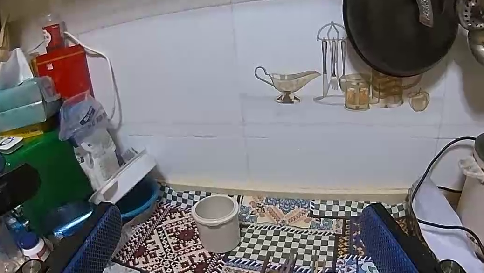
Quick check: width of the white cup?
3.2 inches

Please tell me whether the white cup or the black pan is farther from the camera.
The white cup

